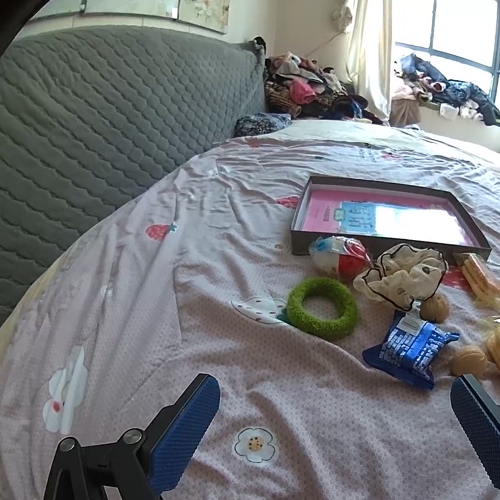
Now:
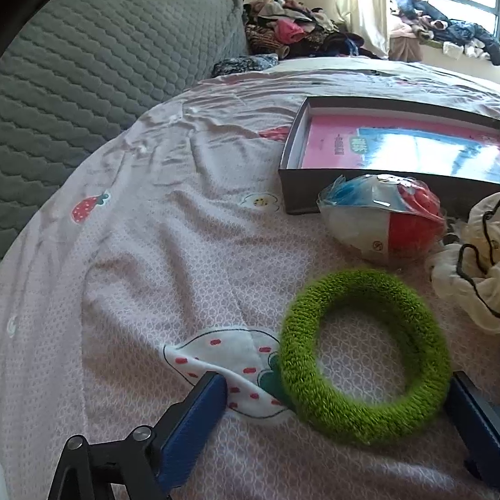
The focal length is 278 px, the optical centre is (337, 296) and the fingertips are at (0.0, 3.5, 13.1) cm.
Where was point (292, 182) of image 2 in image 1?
[297, 237]
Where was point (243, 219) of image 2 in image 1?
[269, 254]
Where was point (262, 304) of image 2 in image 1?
[279, 291]
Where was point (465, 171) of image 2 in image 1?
[409, 231]
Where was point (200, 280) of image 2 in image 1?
[250, 279]
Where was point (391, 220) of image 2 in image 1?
[339, 258]
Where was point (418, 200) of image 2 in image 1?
[353, 249]
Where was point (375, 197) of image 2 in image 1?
[333, 247]
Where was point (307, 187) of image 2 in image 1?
[304, 241]
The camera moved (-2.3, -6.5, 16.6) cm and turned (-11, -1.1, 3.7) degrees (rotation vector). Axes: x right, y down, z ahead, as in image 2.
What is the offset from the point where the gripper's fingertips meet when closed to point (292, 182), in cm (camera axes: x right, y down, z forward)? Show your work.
Match in image 1: (297, 237)
Lens distortion: small
With the camera's turn undone = (297, 237) rotated by (11, 1.1, -3.7) degrees = (294, 181)
Parallax in x = 294 − 292 = 2 px, too small to triangulate
Estimated depth ≈ 18.3 cm
Right of the camera ≈ -3.2 cm
Down from the camera ≈ -8.1 cm
Offset = (right, down, depth) − fingertips = (-3.2, -8.1, 18.3) − (0.0, 3.5, 13.1) = (-3.2, -11.6, 5.2) cm
Is that point where the fingertips would close? no
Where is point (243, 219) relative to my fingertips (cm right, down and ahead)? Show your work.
Match in image 1: (269, 254)
Lens distortion: too large to triangulate
Estimated depth ≈ 18.6 cm
Right of the camera ≈ -6.8 cm
Down from the camera ≈ -5.5 cm
Offset = (right, down, depth) − fingertips = (-6.8, -5.5, 18.6) − (0.0, 3.5, 13.1) = (-6.8, -9.0, 5.5) cm
Is that point where the fingertips would close? no
